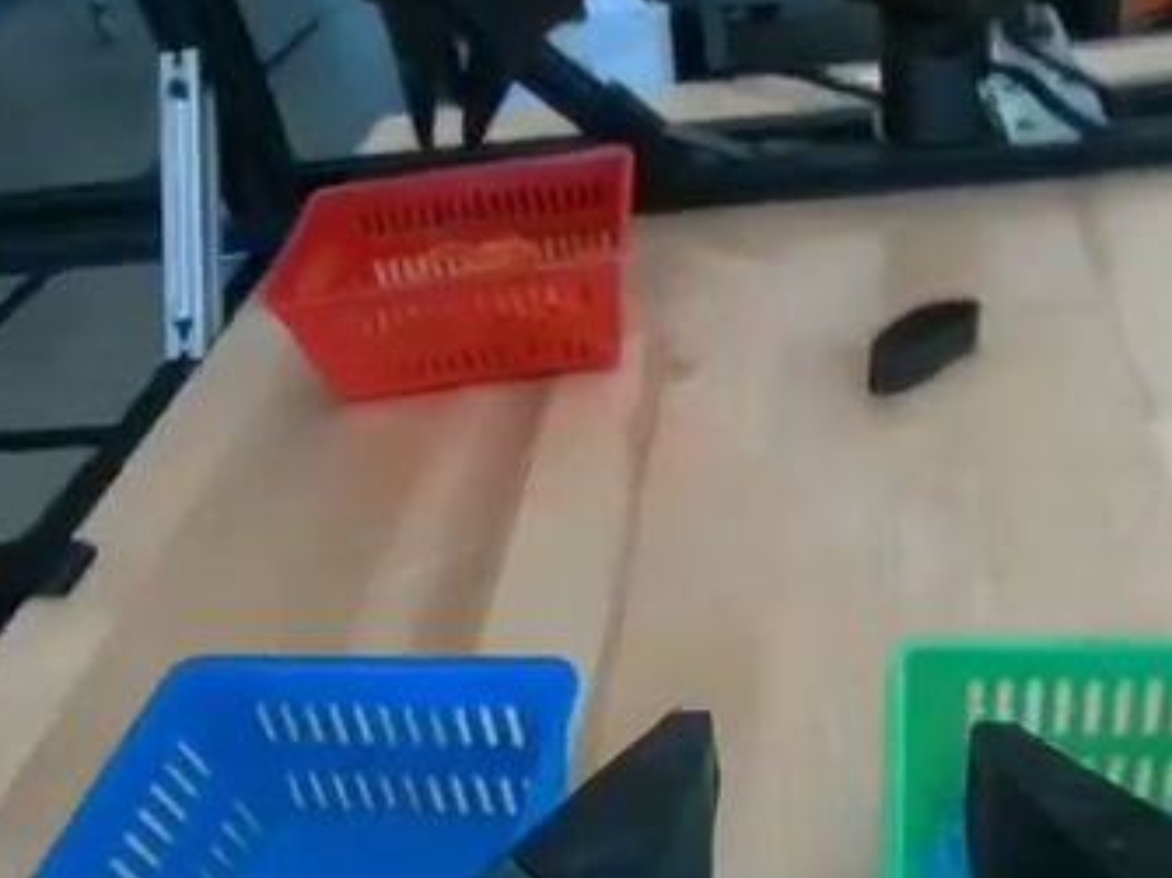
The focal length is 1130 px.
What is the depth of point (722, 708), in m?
0.34
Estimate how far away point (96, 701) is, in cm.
37.3
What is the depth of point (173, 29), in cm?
54.2
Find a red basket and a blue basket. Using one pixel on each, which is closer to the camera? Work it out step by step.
Red basket: at (414, 246), depth ≈ 54.9 cm
Blue basket: at (323, 785), depth ≈ 31.4 cm
Comparison: 31.4 < 54.9
Closer to the camera: blue basket
